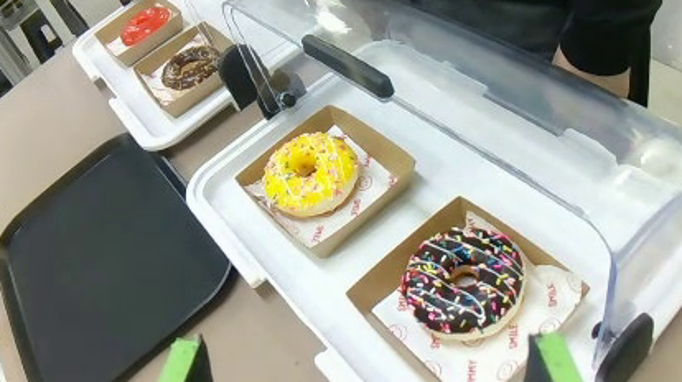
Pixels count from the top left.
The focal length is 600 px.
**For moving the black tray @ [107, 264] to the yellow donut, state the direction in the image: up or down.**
up

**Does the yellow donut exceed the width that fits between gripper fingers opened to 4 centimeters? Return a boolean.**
True

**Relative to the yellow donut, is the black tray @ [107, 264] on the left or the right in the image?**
left

